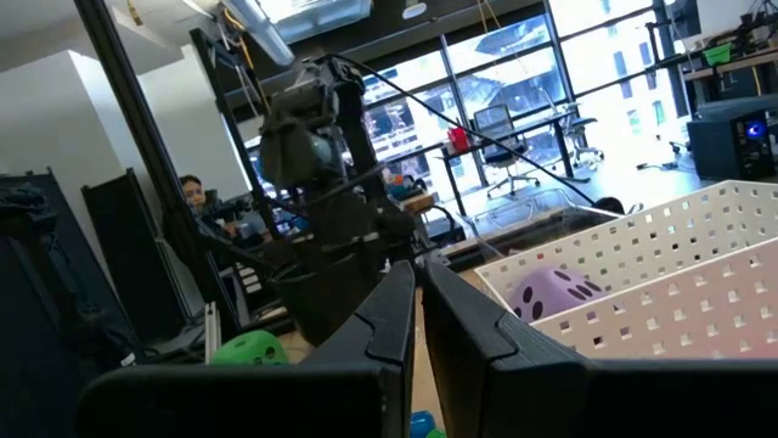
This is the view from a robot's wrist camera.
Looking through the wrist camera, do I go up or down to face the purple die @ (554,290) head-on?
down

Looking down from my wrist, is the white basket @ (693,250) off to my left? (Y/N)
N.

left shift needed to align gripper with the purple die @ (554,290)? (Y/N)
N.

How far away from the viewer does the white basket @ (693,250) sit in inches? Roughly is fine.
16

